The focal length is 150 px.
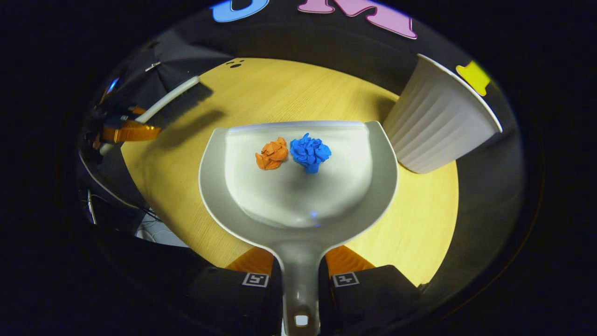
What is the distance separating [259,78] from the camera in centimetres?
36.6

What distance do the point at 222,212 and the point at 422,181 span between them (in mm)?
338

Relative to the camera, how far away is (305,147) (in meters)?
0.157

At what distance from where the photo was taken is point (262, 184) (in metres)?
0.151

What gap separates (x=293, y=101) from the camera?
1.023 feet

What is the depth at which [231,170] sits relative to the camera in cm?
15.7

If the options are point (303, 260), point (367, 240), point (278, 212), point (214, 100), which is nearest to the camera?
point (303, 260)

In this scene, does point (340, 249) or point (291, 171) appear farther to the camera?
point (291, 171)

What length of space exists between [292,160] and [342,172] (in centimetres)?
5.5

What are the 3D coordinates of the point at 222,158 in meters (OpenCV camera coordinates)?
(-0.089, -0.017, 0.156)

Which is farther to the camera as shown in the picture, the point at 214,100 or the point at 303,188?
the point at 214,100

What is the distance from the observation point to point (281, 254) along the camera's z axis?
0.296ft

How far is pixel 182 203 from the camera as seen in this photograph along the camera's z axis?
0.665 feet

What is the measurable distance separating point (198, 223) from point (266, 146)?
185 mm

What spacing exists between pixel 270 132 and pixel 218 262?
9.15 inches

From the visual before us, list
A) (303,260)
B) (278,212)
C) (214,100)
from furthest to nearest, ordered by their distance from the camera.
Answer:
(214,100) > (278,212) > (303,260)

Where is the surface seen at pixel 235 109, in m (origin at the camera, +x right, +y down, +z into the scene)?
(-0.150, -0.164, 0.300)

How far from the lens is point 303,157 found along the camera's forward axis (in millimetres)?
154

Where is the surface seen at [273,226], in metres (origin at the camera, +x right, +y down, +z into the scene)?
(-0.024, 0.058, 0.132)

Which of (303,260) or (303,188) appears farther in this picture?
(303,188)

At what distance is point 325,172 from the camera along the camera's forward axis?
152mm

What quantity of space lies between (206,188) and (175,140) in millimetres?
281

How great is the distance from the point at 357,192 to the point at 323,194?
1.39 inches
